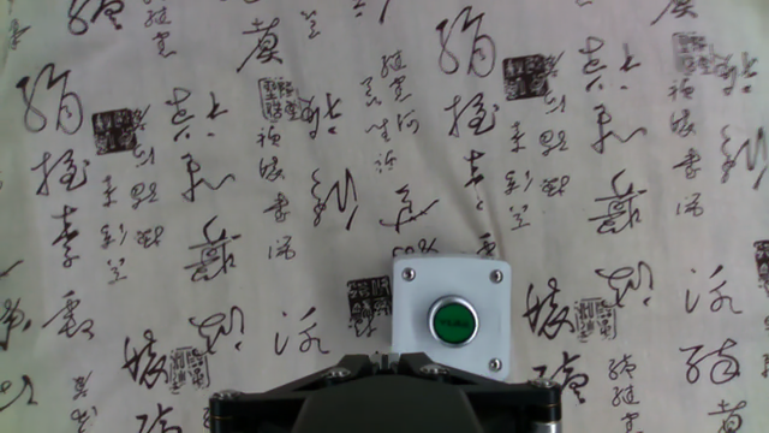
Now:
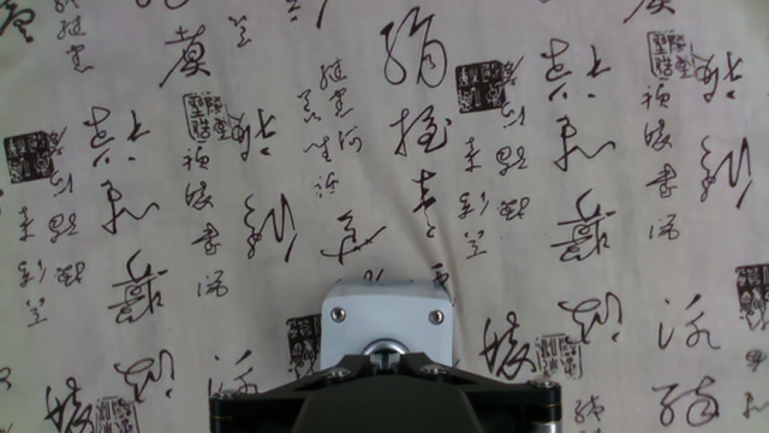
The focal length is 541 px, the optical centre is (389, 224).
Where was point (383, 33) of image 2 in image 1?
[439, 28]
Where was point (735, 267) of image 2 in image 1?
[754, 242]
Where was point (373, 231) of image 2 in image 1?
[427, 204]
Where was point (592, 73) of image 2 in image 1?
[625, 68]
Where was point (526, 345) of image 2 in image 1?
[566, 308]
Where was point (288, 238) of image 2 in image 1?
[350, 208]
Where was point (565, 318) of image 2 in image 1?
[601, 284]
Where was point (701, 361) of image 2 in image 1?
[723, 325]
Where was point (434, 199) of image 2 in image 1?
[482, 176]
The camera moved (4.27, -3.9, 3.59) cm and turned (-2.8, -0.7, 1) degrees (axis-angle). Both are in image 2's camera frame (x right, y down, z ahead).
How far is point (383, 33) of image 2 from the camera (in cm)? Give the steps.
Match in image 1: (439, 28)
Lens distortion: small
Without the rotation = (439, 28) rotated by (2.8, 0.7, -1) degrees = (443, -4)
Shift in x = 443 - 383 = 60 px
Pixels from centre = 443 - 389 = 54 px
Depth = (focal length * move right - pixels from centre * move ahead) / shift = (541 * 4.27 - 54 * 3.59) / 60 = (2310.07 - 193.86) / 60 = 2116.21 / 60 = 35.3 cm
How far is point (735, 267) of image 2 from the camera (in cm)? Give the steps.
Match in image 1: (754, 242)
Lens distortion: small
Without the rotation = (754, 242) rotated by (2.8, 0.7, -1) degrees = (764, 209)
Shift in y = 209 - 267 = -58 px
Pixels from centre = 209 - 224 = -15 px
Depth = (focal length * move down - pixels from centre * move ahead) / shift = (541 * (-3.9) - (-15) * 3.59) / (-58) = (-2109.9 - (-53.85)) / (-58) = -2056.05 / (-58) = 35.4 cm
